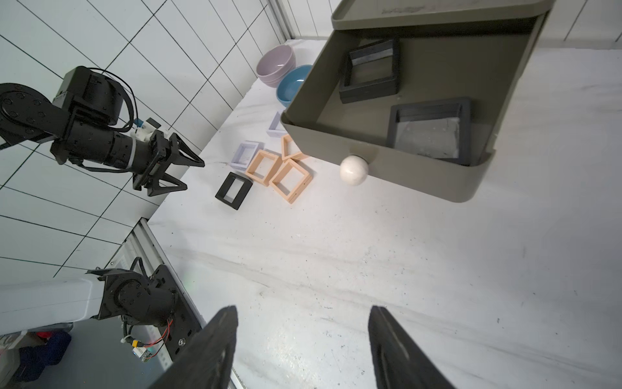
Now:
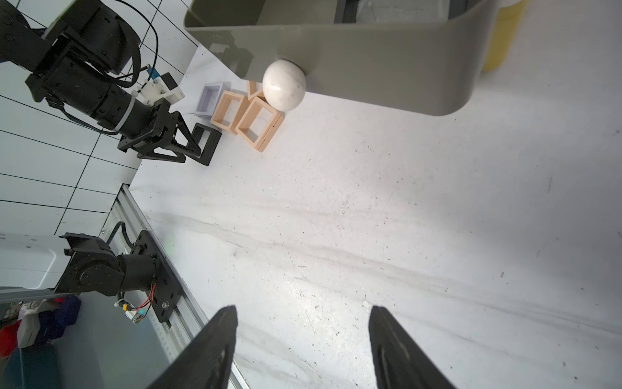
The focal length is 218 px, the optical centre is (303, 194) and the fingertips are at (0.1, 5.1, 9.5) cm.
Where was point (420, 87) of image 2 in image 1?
[448, 188]
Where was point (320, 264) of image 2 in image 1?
[345, 306]
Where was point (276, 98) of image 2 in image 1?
[350, 178]
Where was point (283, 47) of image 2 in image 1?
[354, 148]
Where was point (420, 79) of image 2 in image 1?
[449, 184]
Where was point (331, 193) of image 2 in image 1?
[355, 244]
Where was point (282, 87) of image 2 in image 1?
[355, 172]
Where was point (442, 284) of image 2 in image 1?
[452, 327]
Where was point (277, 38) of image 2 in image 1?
[351, 144]
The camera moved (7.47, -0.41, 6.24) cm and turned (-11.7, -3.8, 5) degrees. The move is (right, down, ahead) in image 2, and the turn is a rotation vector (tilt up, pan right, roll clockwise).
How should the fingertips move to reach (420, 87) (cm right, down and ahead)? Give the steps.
In image 1: (448, 188)
Lens distortion: small
Corrected for the turn = (448, 188) rotated by (11.7, 3.8, -5) degrees = (472, 127)
Disparity in x = 472 - 420 = 52 px
Pixels from centre = 472 - 303 = 169 px
Depth = (focal length * move right - pixels from centre * move ahead) / disparity = (218 * 7.47 - 169 * 6.24) / 52 = (1628.46 - 1054.56) / 52 = 573.9 / 52 = 11.0 cm
Right of the camera ~ 5.9 cm
Down from the camera ~ -5.0 cm
From the fingertips = (right, down, depth) - fingertips = (5.9, -5.0, 11.0) - (0.1, 5.1, 9.5) = (5.8, -10.1, 1.5) cm
Between the fingers? no
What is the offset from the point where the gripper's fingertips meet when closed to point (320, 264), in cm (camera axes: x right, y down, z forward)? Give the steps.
In image 1: (345, 306)
Lens distortion: small
Corrected for the turn = (345, 306) rotated by (11.7, 3.8, -5) degrees = (364, 251)
Disparity in x = 364 - 320 = 44 px
Pixels from centre = 364 - 303 = 61 px
Depth = (focal length * move right - pixels from centre * move ahead) / disparity = (218 * 7.47 - 61 * 6.24) / 44 = (1628.46 - 380.64) / 44 = 1247.82 / 44 = 28.4 cm
Right of the camera ~ 2.2 cm
Down from the camera ~ 8.4 cm
From the fingertips = (right, down, depth) - fingertips = (2.2, 8.4, 28.4) - (0.1, 5.1, 9.5) = (2.1, 3.3, 18.9) cm
Between the fingers? no
